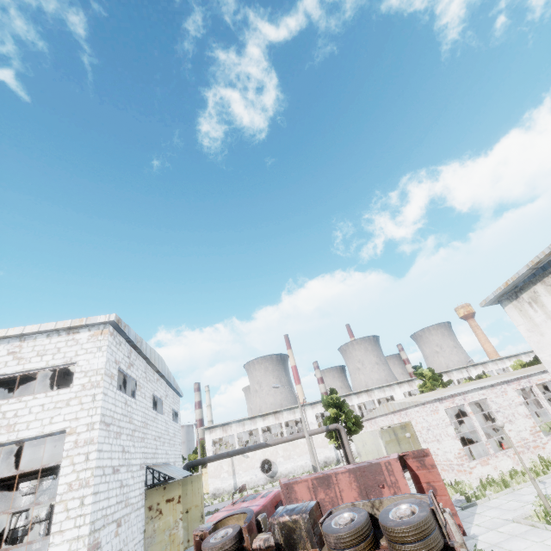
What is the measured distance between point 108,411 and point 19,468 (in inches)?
817

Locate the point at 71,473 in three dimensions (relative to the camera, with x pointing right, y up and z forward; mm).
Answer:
(-7115, -6875, 9586)

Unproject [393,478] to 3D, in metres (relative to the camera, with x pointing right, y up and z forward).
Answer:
(4.98, -8.58, 11.66)

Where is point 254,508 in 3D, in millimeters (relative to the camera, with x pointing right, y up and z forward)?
(-753, -8314, 9836)

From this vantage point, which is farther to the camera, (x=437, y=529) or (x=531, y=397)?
(x=531, y=397)

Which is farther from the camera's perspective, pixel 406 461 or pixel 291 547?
pixel 406 461

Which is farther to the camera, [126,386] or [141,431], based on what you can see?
[126,386]

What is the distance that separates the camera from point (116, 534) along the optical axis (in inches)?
422

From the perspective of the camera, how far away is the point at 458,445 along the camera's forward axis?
18.0m

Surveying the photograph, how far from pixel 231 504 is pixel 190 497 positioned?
11680 millimetres

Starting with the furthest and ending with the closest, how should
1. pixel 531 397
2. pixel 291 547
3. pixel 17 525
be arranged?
pixel 17 525 > pixel 531 397 > pixel 291 547

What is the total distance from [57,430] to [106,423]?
61.5 inches

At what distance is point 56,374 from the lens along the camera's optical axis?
1591 cm

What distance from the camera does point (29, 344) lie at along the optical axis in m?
11.7

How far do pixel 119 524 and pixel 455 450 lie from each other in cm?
1914

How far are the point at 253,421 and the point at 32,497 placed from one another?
108 feet

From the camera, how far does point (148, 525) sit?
14008 millimetres

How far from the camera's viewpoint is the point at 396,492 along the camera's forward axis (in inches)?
450

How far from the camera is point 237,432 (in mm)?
46188

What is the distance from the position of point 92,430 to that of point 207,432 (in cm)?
4099

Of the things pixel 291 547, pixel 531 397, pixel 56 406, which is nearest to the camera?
pixel 291 547

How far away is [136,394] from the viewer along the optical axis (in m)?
15.1

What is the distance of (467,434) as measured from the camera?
30.0 metres
